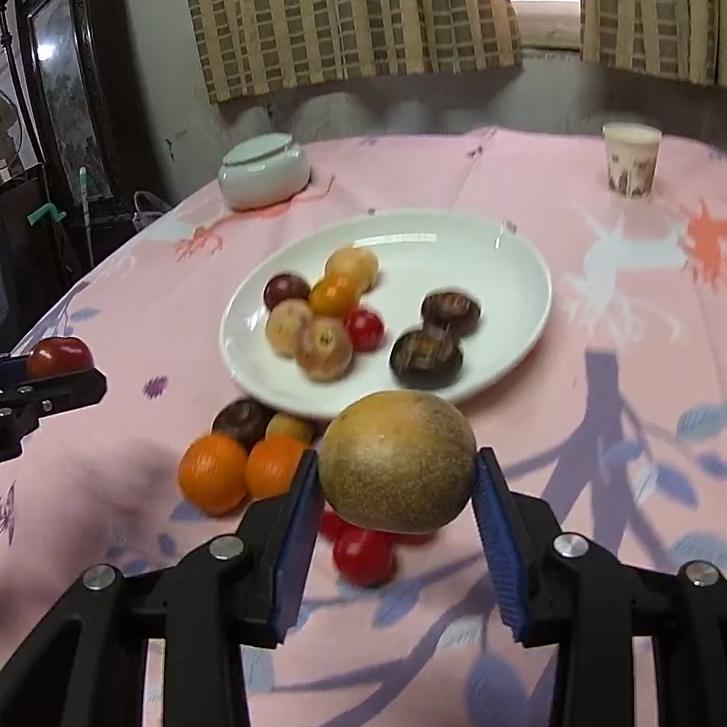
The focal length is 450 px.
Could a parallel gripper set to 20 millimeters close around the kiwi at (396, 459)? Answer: no
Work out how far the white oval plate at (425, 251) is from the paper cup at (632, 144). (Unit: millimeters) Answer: 268
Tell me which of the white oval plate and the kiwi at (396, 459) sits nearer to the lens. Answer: kiwi
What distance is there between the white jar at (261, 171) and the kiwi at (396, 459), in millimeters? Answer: 577
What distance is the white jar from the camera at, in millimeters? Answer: 571
